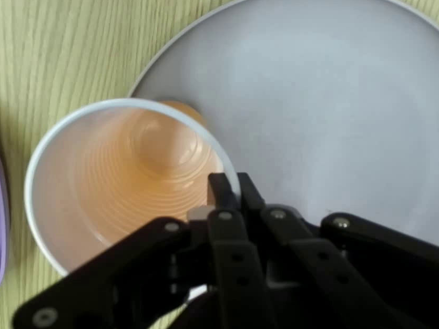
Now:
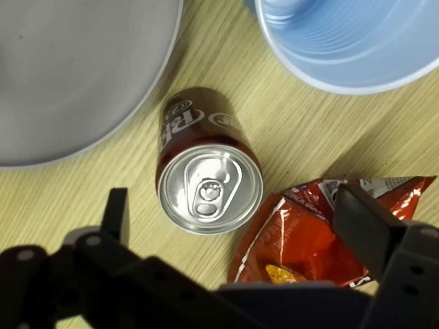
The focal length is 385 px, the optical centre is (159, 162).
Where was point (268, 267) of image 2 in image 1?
out of view
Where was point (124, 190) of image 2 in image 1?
moved
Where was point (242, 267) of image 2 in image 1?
out of view
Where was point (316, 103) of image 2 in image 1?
out of view
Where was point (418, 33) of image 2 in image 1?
out of view
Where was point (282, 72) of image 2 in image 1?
out of view
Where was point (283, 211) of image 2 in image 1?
out of view
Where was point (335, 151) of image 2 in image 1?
out of view
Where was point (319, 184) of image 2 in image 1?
out of view
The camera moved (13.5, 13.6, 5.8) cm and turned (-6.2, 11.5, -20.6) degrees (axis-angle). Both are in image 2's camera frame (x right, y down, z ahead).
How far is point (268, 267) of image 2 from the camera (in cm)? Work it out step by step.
In image 1: out of view, so can't triangulate
Depth: about 28.7 cm
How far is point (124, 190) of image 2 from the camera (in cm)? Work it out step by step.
In image 1: it moved, so can't triangulate
Depth: about 15.3 cm
